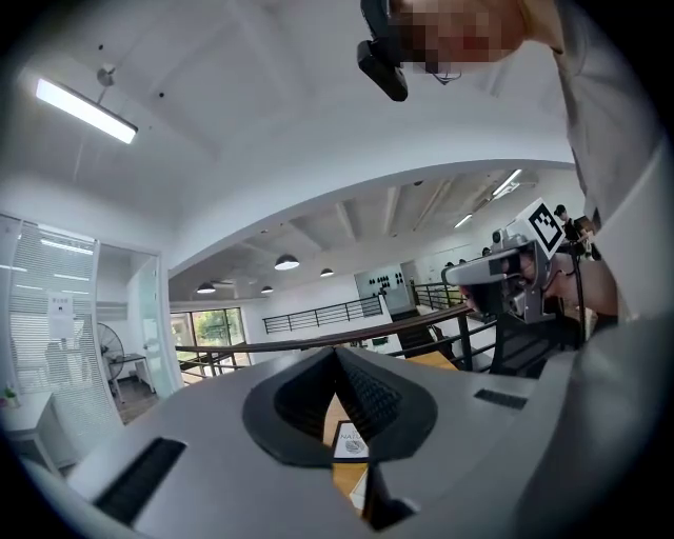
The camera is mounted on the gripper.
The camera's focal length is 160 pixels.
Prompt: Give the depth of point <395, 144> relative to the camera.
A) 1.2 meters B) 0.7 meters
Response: A) 1.2 meters

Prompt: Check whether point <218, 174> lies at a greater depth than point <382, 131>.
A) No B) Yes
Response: B) Yes

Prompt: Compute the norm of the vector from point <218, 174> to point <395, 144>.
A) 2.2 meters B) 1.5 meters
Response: A) 2.2 meters

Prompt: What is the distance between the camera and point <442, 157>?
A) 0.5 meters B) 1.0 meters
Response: B) 1.0 meters

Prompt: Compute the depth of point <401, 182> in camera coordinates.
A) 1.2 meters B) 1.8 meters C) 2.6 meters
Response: A) 1.2 meters

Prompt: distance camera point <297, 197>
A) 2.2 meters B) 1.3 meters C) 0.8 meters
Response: B) 1.3 meters

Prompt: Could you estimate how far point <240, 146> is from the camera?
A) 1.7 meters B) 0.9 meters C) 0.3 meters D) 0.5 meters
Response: A) 1.7 meters

